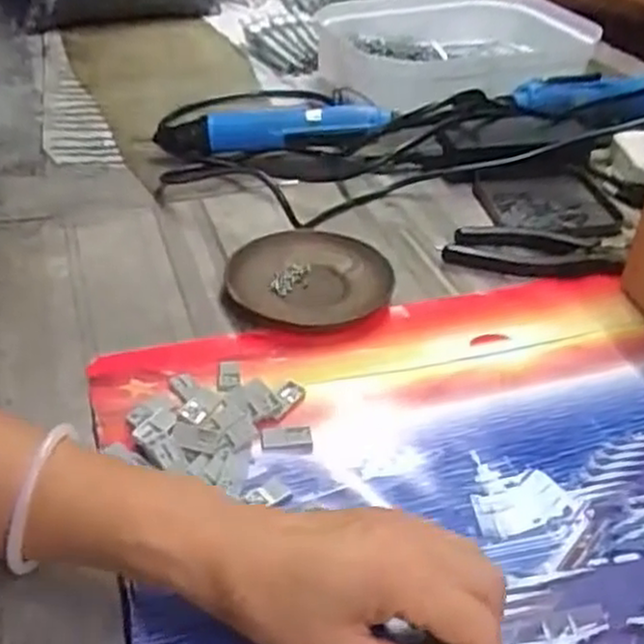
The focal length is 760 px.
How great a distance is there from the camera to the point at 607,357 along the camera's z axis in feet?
1.63

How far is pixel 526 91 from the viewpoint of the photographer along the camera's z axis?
0.76 meters

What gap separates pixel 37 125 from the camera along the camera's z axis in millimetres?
757

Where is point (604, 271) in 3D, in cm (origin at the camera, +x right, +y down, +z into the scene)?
(21.3, -3.7, 57.6)

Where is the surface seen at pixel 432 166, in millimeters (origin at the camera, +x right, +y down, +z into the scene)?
(99, -139, 692)

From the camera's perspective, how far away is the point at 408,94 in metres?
0.75

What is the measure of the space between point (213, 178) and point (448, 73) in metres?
0.25

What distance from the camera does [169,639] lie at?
32.2 cm

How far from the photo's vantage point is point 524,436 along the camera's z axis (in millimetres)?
438

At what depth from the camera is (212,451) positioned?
403 mm

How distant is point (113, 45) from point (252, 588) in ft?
2.79

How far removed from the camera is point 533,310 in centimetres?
53.7

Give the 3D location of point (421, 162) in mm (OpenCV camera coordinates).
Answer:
(91, -145, 702)

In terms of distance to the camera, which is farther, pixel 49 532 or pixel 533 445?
pixel 533 445

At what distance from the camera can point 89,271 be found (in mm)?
557

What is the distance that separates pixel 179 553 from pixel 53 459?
7.2 centimetres

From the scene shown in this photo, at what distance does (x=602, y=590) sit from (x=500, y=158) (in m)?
0.42

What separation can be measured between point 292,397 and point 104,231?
0.25 m

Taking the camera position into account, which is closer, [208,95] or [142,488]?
[142,488]

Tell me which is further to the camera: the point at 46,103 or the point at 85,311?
the point at 46,103

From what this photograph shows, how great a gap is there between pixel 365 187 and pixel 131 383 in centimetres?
31.3

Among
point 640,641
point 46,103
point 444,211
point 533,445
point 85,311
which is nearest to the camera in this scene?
point 640,641

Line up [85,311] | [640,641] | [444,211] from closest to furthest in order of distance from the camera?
[640,641] < [85,311] < [444,211]
